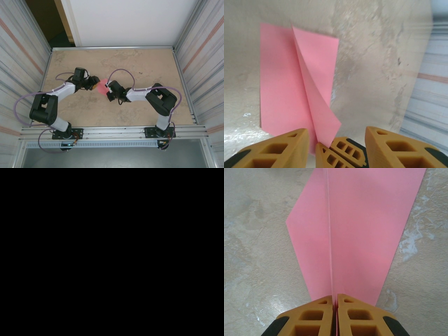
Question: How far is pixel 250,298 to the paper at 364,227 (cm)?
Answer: Straight line: 11.4 cm.

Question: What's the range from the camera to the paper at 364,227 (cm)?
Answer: 11.2 cm or so.

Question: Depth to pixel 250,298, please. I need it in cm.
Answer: Looks like 11.9 cm.

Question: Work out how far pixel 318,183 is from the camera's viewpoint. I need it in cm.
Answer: That's 13.2 cm.

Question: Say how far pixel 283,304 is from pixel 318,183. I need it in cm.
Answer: 11.3 cm

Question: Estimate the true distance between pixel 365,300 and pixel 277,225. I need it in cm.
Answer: Approximately 10.3 cm.

